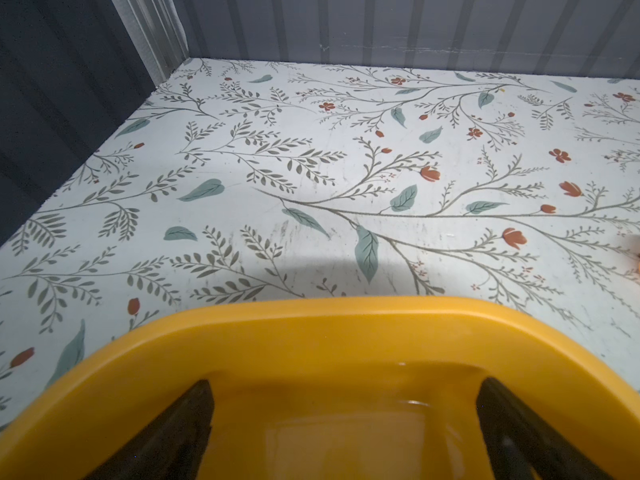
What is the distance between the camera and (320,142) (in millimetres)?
238

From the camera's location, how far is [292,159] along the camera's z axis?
227 millimetres

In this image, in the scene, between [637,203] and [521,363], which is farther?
[637,203]

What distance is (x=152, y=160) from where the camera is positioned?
0.24 meters

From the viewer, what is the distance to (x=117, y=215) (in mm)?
203

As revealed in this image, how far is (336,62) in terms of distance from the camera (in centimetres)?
37.0

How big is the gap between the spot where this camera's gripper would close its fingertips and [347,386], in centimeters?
2.2

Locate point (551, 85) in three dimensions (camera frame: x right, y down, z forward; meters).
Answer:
(0.257, -0.161, 0.275)

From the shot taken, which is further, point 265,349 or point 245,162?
point 245,162

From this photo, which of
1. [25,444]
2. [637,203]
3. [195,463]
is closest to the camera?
[25,444]

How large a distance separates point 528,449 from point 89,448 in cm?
11.8

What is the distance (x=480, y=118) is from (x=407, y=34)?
0.537ft

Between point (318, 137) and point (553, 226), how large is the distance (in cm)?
19.2

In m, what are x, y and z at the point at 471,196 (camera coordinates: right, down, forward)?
(0.113, -0.030, 0.190)

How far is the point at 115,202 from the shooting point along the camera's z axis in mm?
210

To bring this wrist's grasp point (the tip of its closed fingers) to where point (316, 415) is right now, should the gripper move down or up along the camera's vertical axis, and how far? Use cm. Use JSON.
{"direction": "down", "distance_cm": 2.0}

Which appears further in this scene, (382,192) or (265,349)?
(382,192)

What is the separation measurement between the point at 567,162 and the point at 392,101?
163mm

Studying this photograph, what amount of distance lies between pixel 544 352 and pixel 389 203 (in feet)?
0.44

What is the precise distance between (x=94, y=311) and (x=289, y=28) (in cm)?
35.9

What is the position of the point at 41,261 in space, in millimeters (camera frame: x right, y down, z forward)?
(-171, 12, 184)

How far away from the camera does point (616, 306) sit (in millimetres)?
135

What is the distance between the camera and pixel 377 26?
0.33 m

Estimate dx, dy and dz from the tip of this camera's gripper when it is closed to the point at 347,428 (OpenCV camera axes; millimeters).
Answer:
(4, 24, 20)

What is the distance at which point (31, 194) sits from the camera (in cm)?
25.5

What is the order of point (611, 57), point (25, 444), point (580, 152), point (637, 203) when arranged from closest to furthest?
point (25, 444) → point (637, 203) → point (580, 152) → point (611, 57)

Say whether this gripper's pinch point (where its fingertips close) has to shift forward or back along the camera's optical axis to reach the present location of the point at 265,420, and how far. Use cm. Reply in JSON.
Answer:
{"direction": "forward", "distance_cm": 2.5}
